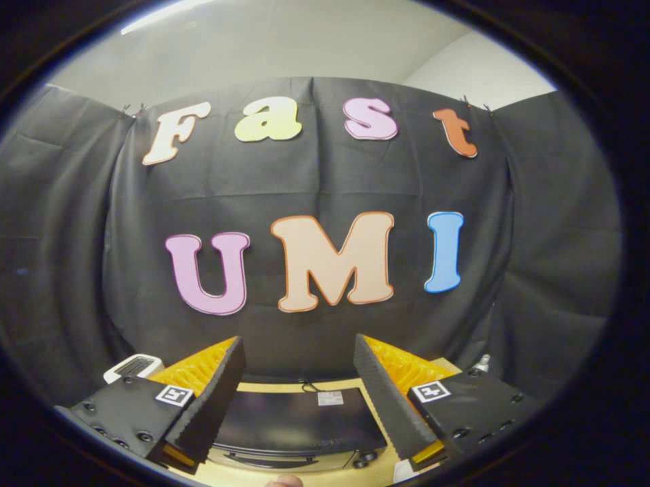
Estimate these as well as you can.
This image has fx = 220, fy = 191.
Q1. Depth to point 292,91, please.
A) 65.8 cm
B) 42.0 cm
A1. A

Q2. Check which of point 472,166 and point 158,320 is farther from the camera.
A) point 472,166
B) point 158,320
A2. A

Q3. 100 cm — is point 273,161 closer than that to the camera?
A) No
B) Yes
A3. B

Q4. Tell me if point 179,138 is beyond 40 cm from the camera.
A) Yes
B) No
A4. A

Q5. Distance of point 160,302 from the lens?
A) 19.5 cm
B) 33.5 cm
C) 99.6 cm
D) 57.8 cm
A5. D

Q6. Along the viewing direction, how far away is point 190,158?
A) 273.9 cm
B) 128.8 cm
C) 60.6 cm
A6. C

